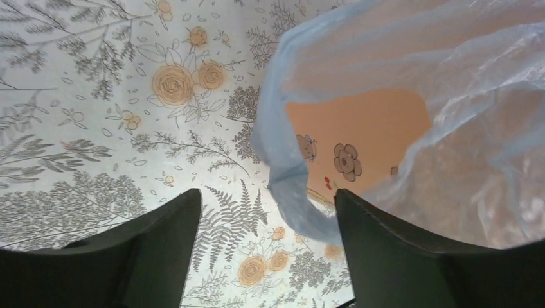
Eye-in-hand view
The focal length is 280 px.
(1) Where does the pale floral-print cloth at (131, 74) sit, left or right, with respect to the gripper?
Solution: left
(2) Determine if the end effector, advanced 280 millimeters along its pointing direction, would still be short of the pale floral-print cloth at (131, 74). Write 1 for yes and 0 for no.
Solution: 0
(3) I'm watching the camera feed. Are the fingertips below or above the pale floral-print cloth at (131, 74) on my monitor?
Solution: below
